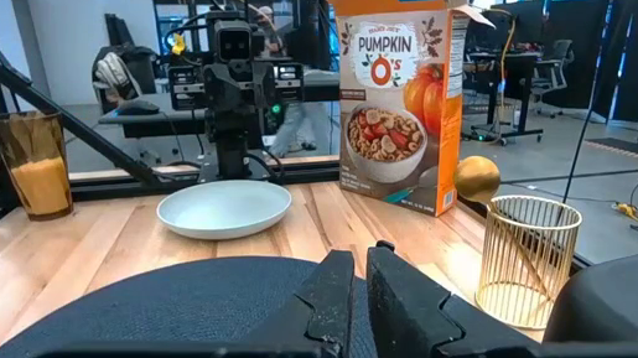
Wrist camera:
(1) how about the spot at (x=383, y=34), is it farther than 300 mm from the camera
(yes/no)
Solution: yes
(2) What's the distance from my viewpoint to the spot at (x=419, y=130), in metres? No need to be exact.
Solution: The depth is 0.58 m.
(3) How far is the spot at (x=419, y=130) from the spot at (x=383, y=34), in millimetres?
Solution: I get 145 mm.
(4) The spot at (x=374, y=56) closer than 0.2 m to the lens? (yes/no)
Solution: no
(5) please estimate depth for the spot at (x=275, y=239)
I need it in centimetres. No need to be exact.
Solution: 54 cm or so.
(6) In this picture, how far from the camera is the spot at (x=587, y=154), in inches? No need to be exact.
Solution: That's 155 in.
